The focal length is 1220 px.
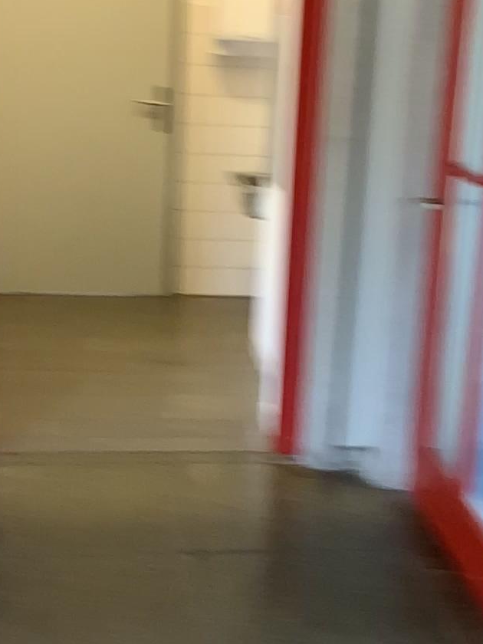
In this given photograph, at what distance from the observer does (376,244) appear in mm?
3957

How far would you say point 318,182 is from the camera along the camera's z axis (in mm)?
4023

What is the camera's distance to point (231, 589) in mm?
3282

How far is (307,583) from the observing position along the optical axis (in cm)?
334

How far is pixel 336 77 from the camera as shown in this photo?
3.92 m

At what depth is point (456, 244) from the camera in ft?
11.6

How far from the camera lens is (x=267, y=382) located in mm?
4614
